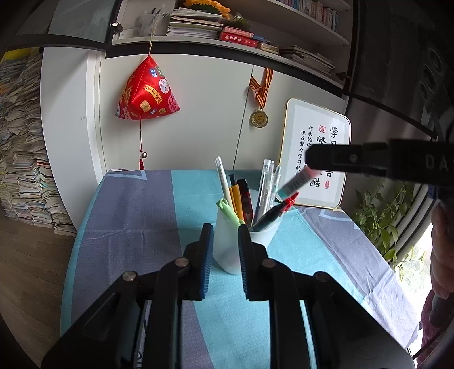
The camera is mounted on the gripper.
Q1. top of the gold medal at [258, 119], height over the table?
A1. 5.2 inches.

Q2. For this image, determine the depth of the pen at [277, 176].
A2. 7.9 inches.

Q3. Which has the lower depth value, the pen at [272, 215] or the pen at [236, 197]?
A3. The pen at [272, 215].

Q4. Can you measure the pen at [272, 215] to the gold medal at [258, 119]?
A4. 20.9 inches.

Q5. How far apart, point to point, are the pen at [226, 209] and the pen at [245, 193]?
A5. 1.4 inches.

